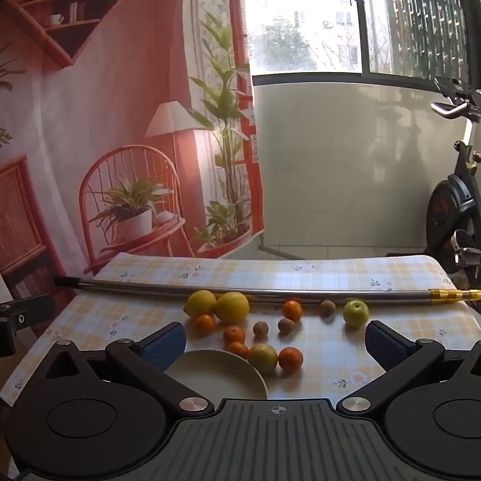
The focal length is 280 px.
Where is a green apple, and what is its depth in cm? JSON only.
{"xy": [356, 313], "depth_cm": 45.5}
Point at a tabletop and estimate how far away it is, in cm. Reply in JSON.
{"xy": [362, 274], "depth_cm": 61.6}
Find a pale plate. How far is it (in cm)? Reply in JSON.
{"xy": [214, 377], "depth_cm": 39.5}
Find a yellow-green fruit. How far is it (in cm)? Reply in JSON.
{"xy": [263, 357], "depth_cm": 39.0}
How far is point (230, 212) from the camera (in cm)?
129.1
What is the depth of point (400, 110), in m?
1.244
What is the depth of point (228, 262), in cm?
70.3
